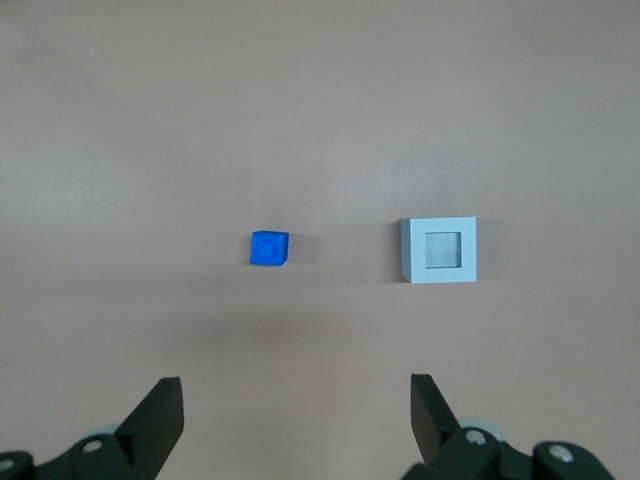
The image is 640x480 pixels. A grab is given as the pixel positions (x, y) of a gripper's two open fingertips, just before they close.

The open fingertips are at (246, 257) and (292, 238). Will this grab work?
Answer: Yes

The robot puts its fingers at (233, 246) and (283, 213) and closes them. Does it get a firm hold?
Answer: No

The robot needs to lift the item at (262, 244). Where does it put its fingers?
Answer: [[248, 246], [292, 249]]

